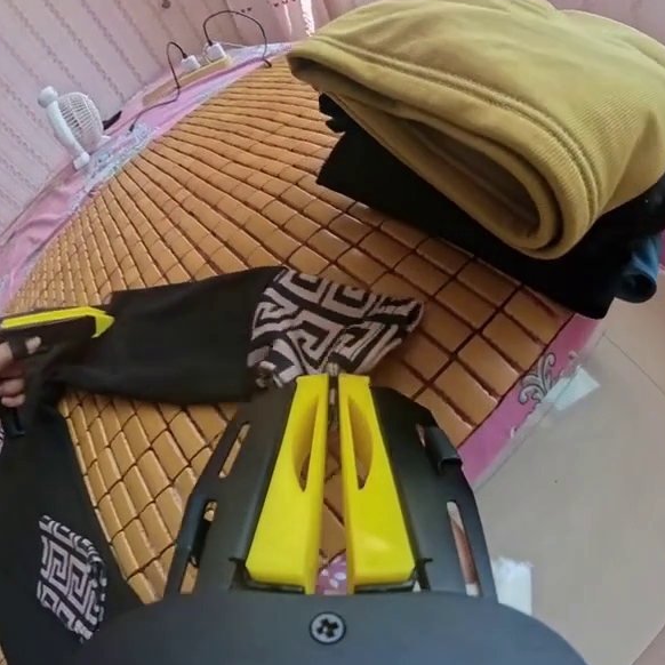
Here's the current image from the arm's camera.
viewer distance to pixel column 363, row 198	0.25 meters.
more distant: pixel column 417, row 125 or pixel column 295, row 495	Pixel column 417, row 125.
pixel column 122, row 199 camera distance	0.49 meters.
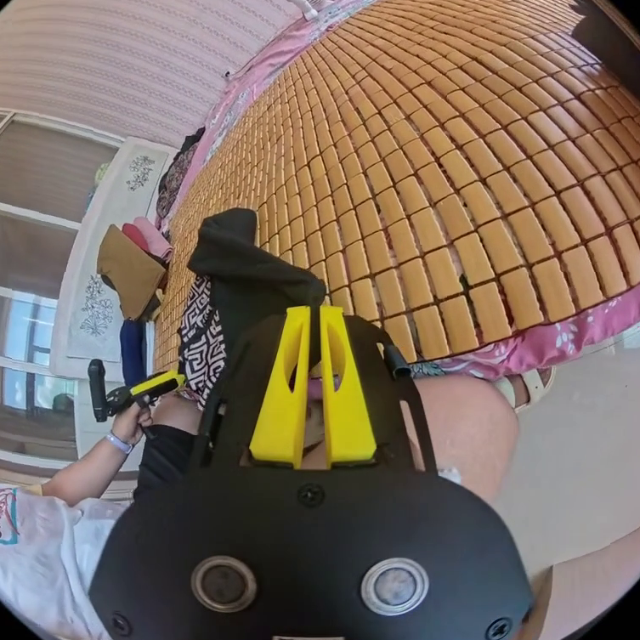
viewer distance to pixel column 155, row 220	1.22 meters.
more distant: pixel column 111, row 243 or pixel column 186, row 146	Pixel column 186, row 146.
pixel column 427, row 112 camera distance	0.17 meters.
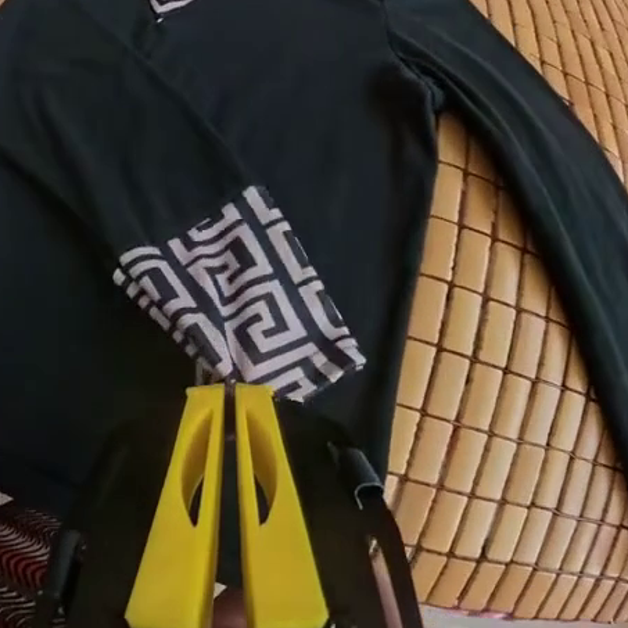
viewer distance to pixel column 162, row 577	0.05 meters.
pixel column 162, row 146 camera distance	0.23 meters.
